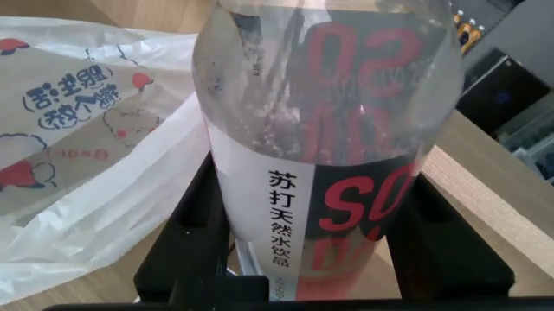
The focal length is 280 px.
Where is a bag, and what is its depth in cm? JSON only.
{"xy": [105, 146], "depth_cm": 37.5}
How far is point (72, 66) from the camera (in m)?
0.341
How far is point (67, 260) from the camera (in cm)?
26.2
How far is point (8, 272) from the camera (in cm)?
24.3
